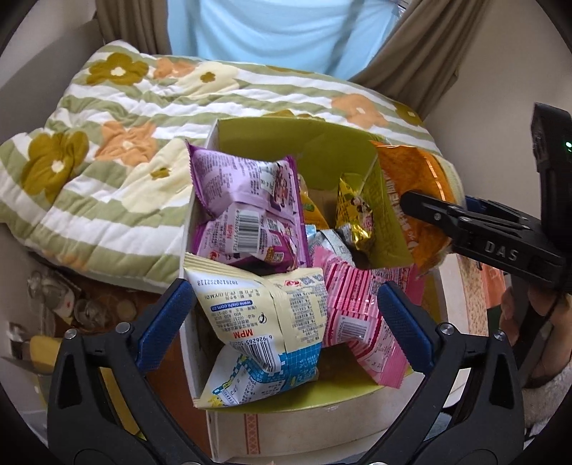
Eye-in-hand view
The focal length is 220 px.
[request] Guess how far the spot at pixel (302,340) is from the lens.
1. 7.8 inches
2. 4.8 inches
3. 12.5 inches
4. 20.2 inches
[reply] 2.
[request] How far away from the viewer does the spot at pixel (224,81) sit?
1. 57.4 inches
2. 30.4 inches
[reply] 2.
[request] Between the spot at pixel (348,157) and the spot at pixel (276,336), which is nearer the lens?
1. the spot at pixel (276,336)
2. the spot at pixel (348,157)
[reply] 1.
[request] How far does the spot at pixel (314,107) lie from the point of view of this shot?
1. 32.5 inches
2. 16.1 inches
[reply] 1.
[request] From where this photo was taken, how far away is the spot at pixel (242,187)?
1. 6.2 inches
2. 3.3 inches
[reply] 1.
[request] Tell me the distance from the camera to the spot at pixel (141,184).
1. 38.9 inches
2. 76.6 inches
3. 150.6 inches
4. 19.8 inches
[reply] 4.
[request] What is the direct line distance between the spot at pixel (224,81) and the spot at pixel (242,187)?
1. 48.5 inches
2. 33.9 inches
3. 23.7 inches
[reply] 2.
